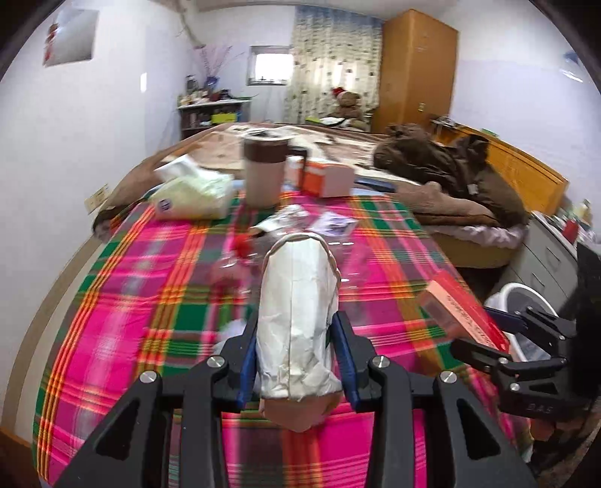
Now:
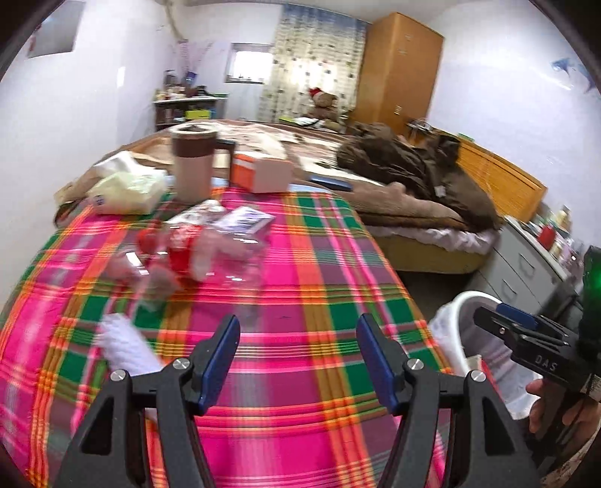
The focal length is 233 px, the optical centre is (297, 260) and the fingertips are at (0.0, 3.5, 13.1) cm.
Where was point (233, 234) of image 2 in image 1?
[333, 238]
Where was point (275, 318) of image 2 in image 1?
[377, 312]
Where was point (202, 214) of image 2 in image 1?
[290, 219]
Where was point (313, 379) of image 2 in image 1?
[418, 359]
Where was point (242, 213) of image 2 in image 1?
[328, 218]
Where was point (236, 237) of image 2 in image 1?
[335, 241]
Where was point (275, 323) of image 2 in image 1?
[378, 316]
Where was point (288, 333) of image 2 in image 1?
[390, 323]
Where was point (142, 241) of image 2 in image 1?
[239, 246]
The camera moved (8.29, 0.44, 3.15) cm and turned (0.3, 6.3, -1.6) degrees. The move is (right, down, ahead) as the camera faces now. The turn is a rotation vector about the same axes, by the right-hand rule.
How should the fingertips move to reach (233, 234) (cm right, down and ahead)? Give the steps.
Match in image 1: (333, 238)
Lens distortion: small
With the camera's turn undone = (333, 238) rotated by (-0.3, -6.3, 1.6) degrees = (308, 240)
Parallax in x = 308 - 233 = 75 px
Pixels from centre = 308 - 297 = 11 px
Depth = (focal length * move right - pixels from centre * move ahead) / parallax = (233 * 8.29 - 11 * 3.15) / 75 = (1931.57 - 34.65) / 75 = 1896.92 / 75 = 25.3 cm
Right of the camera: about -7.2 cm
Down from the camera: about -2.9 cm
From the fingertips = (right, down, depth) - fingertips = (-7.2, -2.9, 25.3) - (0.0, 3.5, 13.1) = (-7.2, -6.4, 12.2) cm
If I closed now, would that point be between the fingertips? no
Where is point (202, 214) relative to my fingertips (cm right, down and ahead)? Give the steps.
Match in image 1: (290, 219)
Lens distortion: too large to triangulate
Depth by eye: about 28.2 cm
Right of the camera: about -12.4 cm
Down from the camera: about -5.9 cm
From the fingertips = (right, down, depth) - fingertips = (-12.4, -5.9, 28.2) - (0.0, 3.5, 13.1) = (-12.4, -9.4, 15.1) cm
If I closed now, would that point be between the fingertips? no
